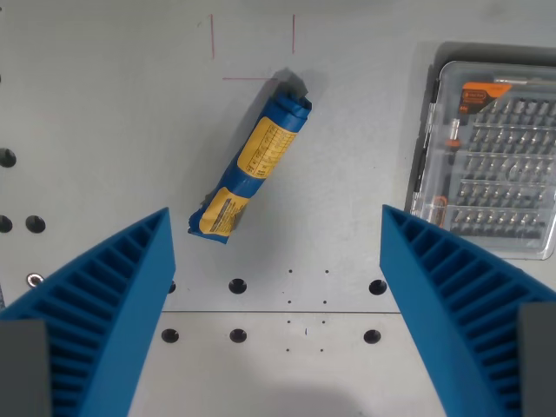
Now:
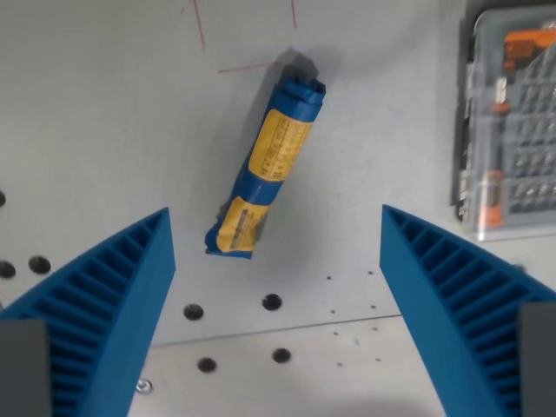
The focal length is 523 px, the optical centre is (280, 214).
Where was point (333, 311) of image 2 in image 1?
[289, 301]
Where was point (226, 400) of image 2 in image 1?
[182, 372]
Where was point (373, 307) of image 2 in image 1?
[324, 302]
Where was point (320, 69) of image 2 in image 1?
[308, 90]
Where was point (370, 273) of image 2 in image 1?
[327, 271]
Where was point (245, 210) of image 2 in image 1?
[228, 199]
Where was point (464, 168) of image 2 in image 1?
[417, 190]
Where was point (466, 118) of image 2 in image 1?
[424, 148]
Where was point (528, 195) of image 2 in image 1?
[467, 220]
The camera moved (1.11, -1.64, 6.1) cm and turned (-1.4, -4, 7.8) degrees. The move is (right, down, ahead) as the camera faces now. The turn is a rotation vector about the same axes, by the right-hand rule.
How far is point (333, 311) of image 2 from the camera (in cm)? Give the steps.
Match in image 1: (289, 301)
Lens distortion: small
Corrected for the turn = (289, 301) rotated by (1.4, 4, -7.8) degrees = (336, 284)
Shift in y = 284 - 311 = -27 px
Pixels from centre = 284 - 214 = 70 px
Depth = (focal length * move down - pixels from centre * move ahead) / shift = (523 * (-1.64) - 70 * 6.1) / (-27) = (-857.72 - 427) / (-27) = -1284.72 / (-27) = 47.6 cm
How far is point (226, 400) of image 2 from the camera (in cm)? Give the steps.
Match in image 1: (182, 372)
Lens distortion: small
Corrected for the turn = (182, 372) rotated by (1.4, 4, -7.8) degrees = (241, 366)
Shift in y = 366 - 400 = -34 px
Pixels from centre = 366 - 214 = 152 px
Depth = (focal length * move down - pixels from centre * move ahead) / shift = (523 * (-1.64) - 152 * 6.1) / (-34) = (-857.72 - 927.2) / (-34) = -1784.92 / (-34) = 52.5 cm
